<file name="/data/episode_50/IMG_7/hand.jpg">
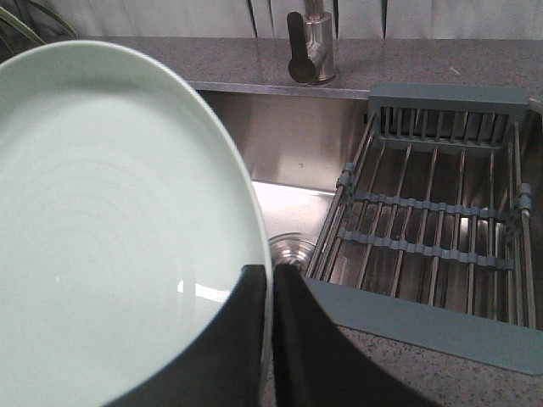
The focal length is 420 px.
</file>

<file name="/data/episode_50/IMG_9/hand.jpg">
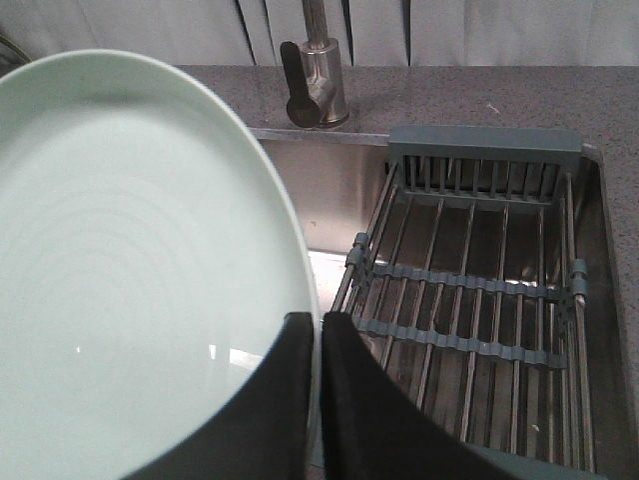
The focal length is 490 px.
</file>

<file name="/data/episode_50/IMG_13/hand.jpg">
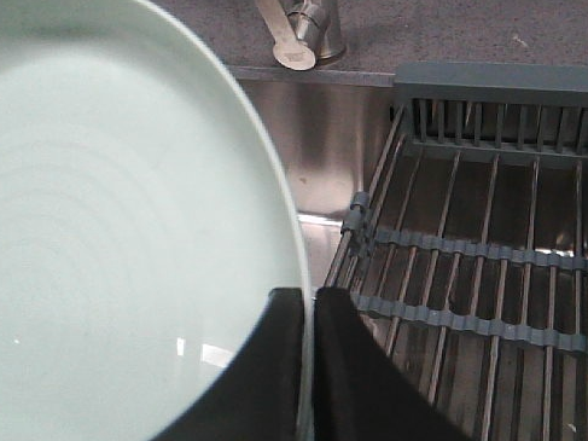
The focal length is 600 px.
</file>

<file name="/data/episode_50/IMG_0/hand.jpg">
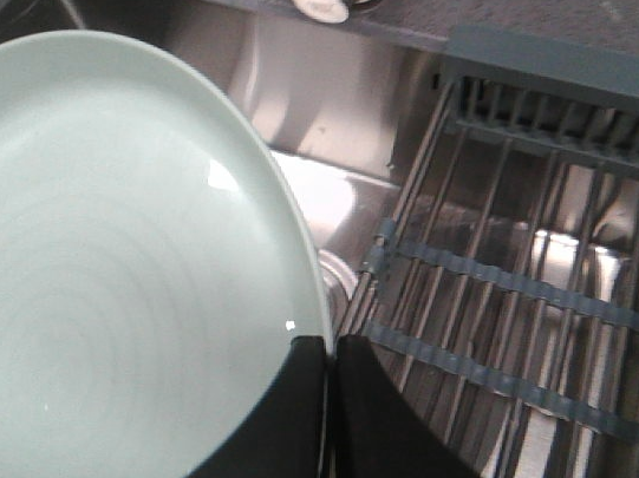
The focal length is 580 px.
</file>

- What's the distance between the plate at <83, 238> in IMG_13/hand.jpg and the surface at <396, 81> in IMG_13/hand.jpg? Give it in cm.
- Looks like 43.1cm.
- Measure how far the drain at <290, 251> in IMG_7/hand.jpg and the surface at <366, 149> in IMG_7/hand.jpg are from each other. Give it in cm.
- It comes to 20.9cm.
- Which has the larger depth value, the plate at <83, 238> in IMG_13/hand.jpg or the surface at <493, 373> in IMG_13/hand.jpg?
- The surface at <493, 373> in IMG_13/hand.jpg, I'd say.
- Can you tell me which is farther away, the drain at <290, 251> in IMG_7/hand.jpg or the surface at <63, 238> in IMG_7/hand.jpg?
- It's the drain at <290, 251> in IMG_7/hand.jpg.
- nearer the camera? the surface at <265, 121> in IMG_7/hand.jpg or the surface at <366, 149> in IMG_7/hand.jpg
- Pretty sure it's the surface at <366, 149> in IMG_7/hand.jpg.
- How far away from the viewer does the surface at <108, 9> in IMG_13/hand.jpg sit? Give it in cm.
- Its depth is about 16.2cm.
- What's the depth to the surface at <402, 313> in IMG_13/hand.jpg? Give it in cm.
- Roughly 45.0cm.
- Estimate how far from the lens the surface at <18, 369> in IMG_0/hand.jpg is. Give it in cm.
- Maybe 17.5cm.
